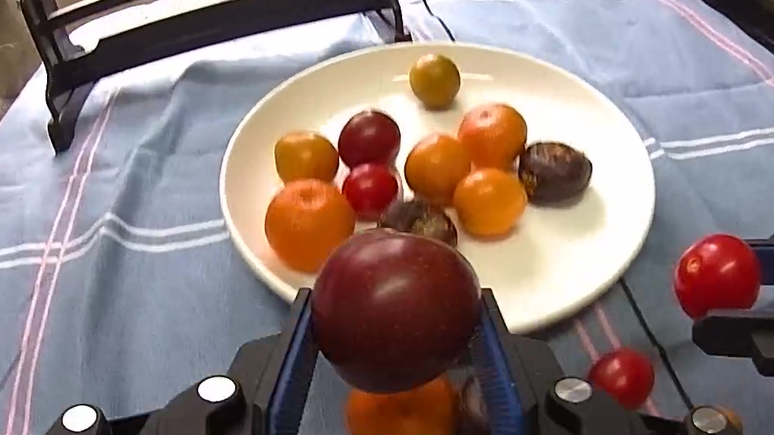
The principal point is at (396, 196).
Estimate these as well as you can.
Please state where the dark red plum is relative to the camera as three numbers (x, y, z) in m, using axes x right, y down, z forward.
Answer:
(0.001, 0.025, 0.094)
